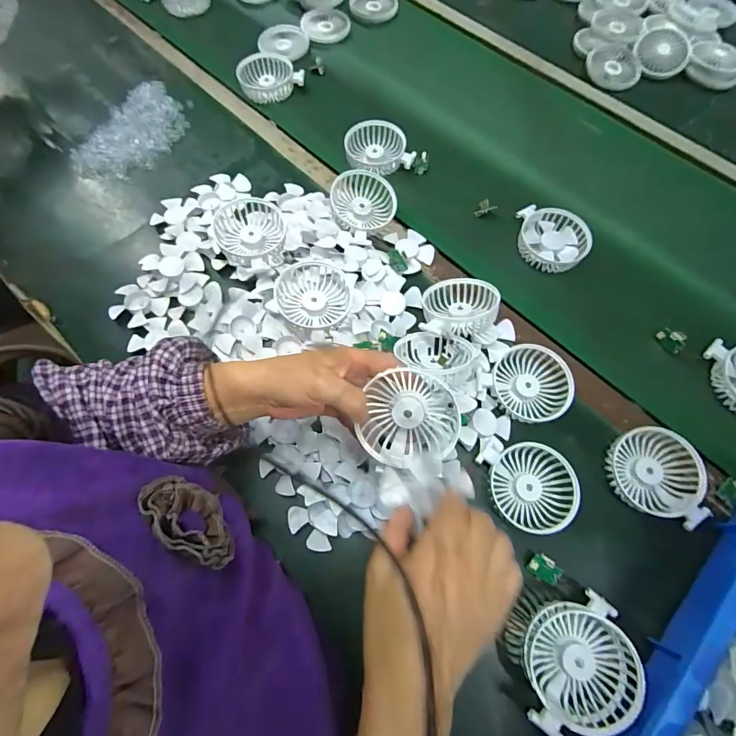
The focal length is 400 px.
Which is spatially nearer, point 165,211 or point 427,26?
point 165,211

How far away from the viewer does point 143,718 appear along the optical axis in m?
0.17

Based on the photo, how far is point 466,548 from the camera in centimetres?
25.3

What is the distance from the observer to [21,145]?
64.9cm

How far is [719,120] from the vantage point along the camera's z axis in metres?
0.66

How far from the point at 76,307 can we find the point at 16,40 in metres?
0.63

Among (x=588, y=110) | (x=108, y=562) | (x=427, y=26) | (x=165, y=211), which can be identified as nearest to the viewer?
(x=108, y=562)

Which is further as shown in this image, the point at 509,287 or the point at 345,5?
the point at 345,5

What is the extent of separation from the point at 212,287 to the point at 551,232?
1.529 ft

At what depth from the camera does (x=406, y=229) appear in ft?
1.83

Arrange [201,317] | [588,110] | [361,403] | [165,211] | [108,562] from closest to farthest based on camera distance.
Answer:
[108,562]
[361,403]
[201,317]
[165,211]
[588,110]

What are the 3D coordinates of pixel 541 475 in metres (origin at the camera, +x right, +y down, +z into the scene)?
(0.190, 0.117, 0.433)

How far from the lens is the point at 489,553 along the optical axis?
0.26 m

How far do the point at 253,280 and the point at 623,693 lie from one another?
22.26 inches

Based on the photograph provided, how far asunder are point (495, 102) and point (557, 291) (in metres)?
0.37

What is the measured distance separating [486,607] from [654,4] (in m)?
1.08

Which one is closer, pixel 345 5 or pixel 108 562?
pixel 108 562

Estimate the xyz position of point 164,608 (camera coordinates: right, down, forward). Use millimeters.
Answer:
(-118, 140, 230)

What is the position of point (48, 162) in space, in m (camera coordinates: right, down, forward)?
(-0.512, -0.330, 0.634)

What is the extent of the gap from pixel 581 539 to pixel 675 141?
0.65m

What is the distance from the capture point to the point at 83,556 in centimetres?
19.9

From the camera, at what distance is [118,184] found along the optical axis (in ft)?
1.98

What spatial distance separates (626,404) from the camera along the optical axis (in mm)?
477
